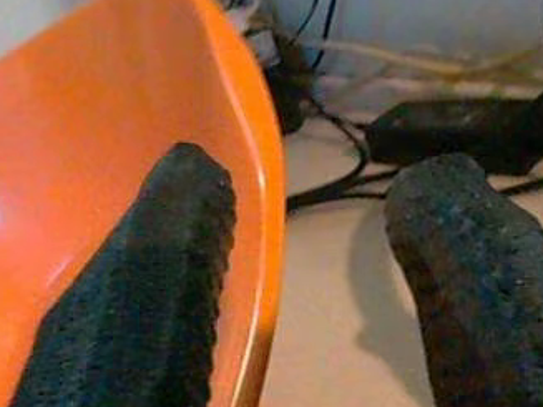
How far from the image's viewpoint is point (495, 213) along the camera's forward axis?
81mm

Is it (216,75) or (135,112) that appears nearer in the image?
(216,75)

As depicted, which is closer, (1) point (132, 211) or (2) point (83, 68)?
(1) point (132, 211)

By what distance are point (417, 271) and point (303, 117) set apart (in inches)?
21.54

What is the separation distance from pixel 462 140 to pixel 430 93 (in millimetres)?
82

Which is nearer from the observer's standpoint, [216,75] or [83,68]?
[216,75]

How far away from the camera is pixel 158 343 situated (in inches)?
2.48

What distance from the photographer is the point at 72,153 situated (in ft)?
0.785

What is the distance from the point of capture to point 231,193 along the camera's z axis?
10.1 centimetres

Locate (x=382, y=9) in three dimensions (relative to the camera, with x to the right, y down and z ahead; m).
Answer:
(0.088, -0.154, 0.514)

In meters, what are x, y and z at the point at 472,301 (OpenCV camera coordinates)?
(0.021, 0.010, 0.073)

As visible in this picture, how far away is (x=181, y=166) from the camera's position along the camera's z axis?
93 mm

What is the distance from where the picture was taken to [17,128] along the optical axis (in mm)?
244

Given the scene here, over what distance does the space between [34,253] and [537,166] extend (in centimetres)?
30.7

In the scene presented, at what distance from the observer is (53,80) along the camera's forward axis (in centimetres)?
23.3

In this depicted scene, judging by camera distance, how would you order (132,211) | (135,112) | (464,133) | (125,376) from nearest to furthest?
(125,376), (132,211), (135,112), (464,133)

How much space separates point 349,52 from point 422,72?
8.2cm

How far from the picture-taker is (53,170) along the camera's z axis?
0.800 ft

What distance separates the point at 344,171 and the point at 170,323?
1.467ft

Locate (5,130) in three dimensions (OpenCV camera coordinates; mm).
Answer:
(-100, -27, 245)

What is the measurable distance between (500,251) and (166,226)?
3.7 cm

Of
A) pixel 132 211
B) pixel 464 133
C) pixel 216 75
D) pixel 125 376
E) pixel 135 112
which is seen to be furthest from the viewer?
pixel 464 133

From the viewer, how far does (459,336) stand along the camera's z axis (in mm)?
74
